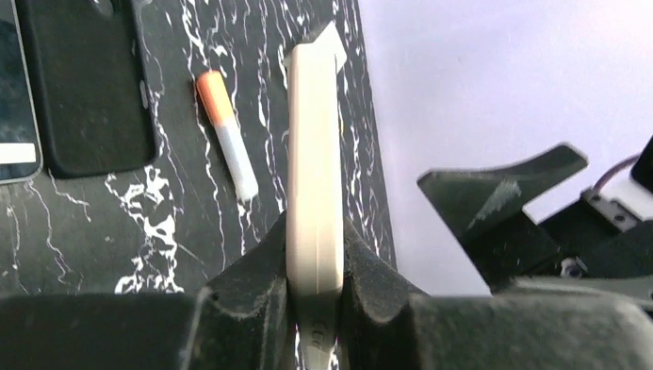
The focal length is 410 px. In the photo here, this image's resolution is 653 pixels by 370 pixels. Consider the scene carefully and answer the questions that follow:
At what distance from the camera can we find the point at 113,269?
263 millimetres

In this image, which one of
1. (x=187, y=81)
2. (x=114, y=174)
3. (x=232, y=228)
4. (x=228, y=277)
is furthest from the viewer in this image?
(x=232, y=228)

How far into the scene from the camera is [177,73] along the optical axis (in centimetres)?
33.2

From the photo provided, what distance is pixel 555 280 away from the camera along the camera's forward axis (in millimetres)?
188

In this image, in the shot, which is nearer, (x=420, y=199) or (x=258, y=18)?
(x=258, y=18)

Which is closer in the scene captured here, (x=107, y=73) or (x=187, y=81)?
(x=107, y=73)

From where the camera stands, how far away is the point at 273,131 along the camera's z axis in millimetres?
444

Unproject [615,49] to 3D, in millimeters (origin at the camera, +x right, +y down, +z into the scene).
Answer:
(435, -203, 604)

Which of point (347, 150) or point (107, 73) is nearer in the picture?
point (107, 73)

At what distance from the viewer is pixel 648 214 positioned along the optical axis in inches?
9.76

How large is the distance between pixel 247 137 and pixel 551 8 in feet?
1.792

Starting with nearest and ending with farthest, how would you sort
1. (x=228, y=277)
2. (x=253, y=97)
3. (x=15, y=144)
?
(x=228, y=277), (x=15, y=144), (x=253, y=97)

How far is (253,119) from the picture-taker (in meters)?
0.416

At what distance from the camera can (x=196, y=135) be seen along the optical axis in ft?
1.125

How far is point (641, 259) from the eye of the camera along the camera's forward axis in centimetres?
22.4

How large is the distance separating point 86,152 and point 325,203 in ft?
0.720

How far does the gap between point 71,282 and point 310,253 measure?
21.3cm

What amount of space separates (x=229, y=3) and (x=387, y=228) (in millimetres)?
461

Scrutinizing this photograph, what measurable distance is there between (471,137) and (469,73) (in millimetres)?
110

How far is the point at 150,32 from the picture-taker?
1.024ft

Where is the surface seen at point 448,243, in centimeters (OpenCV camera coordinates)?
(21.7, 10.5, 73.1)

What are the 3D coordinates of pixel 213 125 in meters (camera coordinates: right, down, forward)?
(-0.100, -0.053, 0.358)

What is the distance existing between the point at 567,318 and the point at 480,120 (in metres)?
0.717
